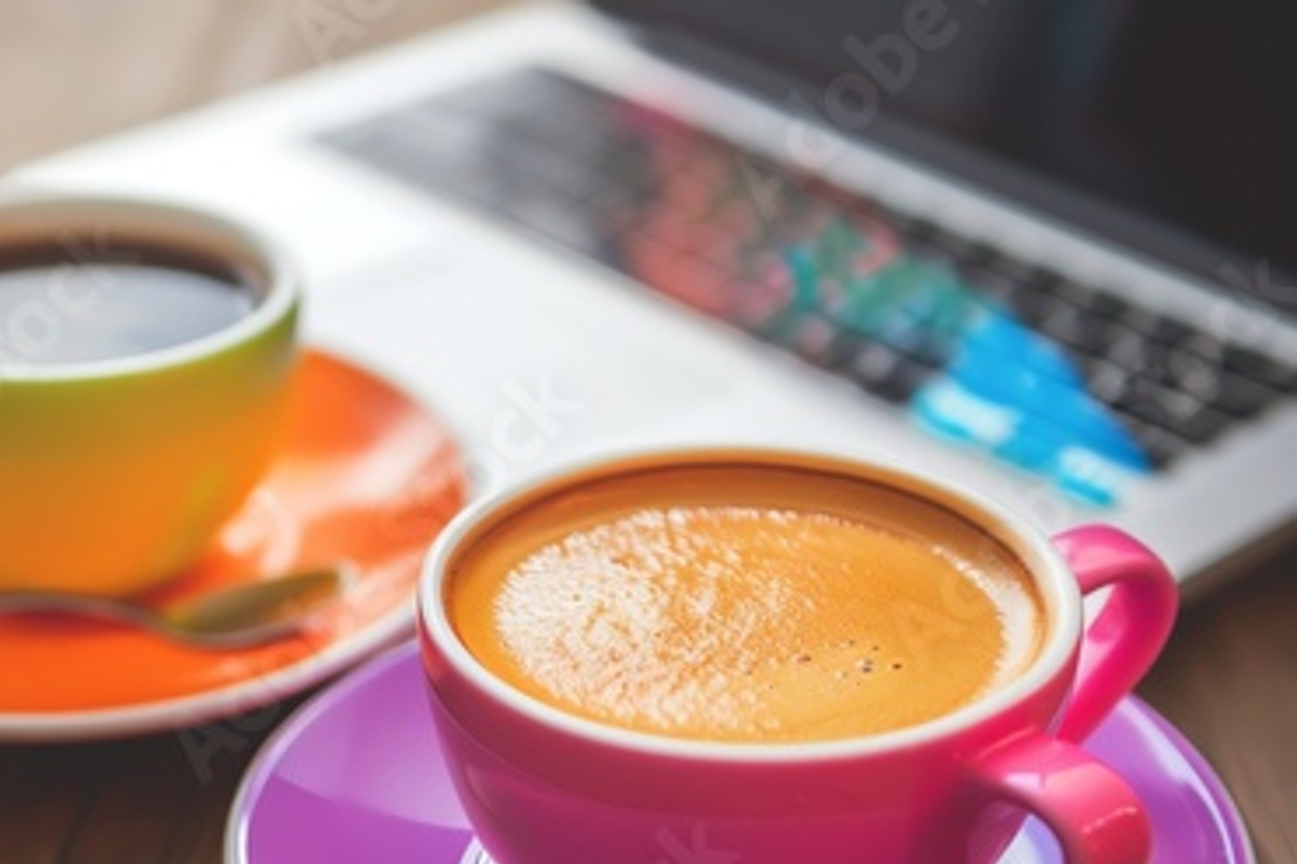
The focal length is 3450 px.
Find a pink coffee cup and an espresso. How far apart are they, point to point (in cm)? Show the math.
Pink coffee cup: at (812, 806), depth ≈ 45.0 cm
Espresso: at (742, 606), depth ≈ 49.5 cm
Difference across the image ≈ 2.6 cm
Depth difference = 49.5 − 45.0 = 4.5 cm
Total distance = √(difference across the image² + depth difference²) = √(2.6² + 4.5²) = 5.2 cm
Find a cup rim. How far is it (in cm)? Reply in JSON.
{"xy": [760, 753], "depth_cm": 44.9}
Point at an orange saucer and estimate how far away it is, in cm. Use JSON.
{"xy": [61, 662], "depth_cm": 58.2}
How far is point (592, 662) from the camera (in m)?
0.485
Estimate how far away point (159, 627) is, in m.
0.588
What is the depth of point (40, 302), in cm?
61.9
